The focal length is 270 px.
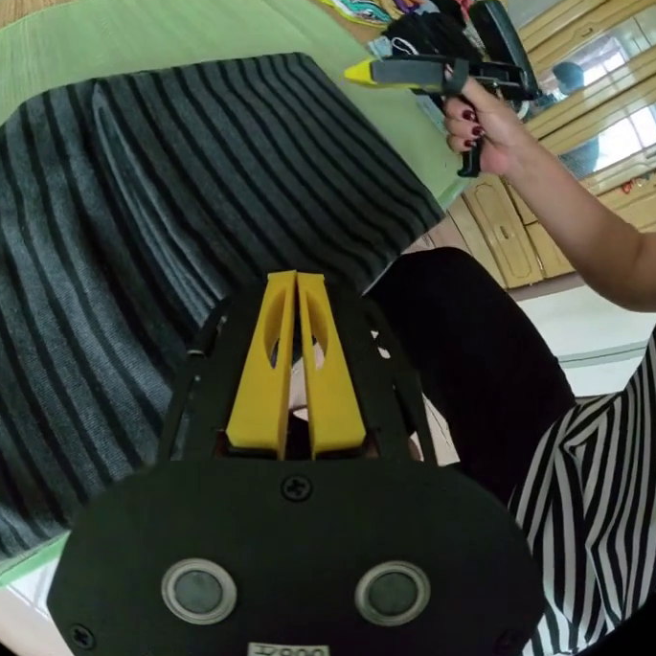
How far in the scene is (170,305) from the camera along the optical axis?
17.2cm

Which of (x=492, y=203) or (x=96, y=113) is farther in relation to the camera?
(x=492, y=203)

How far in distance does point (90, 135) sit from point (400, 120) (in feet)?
1.71

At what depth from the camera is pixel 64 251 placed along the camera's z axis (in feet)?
0.43

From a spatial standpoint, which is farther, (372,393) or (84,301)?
(84,301)

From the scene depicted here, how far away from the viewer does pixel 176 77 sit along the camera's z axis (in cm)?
15.3

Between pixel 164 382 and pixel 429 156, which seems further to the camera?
pixel 429 156

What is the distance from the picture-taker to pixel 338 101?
24.1 centimetres

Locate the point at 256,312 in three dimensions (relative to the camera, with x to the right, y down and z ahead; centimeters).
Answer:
(-2.7, -0.5, 9.8)

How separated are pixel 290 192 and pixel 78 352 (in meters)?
0.22

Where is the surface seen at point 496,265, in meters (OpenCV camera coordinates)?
(1.070, -0.352, 1.488)

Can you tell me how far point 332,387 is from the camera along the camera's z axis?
79 mm

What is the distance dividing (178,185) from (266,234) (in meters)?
0.09

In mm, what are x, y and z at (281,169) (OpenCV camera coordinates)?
(-42, -146, 218)

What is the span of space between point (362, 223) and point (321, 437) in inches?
8.72

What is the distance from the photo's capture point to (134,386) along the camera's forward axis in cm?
15.3

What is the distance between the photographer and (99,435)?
13.6 centimetres

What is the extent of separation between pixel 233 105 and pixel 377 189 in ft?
0.56

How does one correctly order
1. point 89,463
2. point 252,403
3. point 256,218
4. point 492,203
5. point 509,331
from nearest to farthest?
point 252,403
point 89,463
point 256,218
point 509,331
point 492,203

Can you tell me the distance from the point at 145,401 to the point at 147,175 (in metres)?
0.17

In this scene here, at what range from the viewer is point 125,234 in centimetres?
15.7

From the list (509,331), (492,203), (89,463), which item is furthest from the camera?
(492,203)

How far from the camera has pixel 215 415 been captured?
0.07 metres
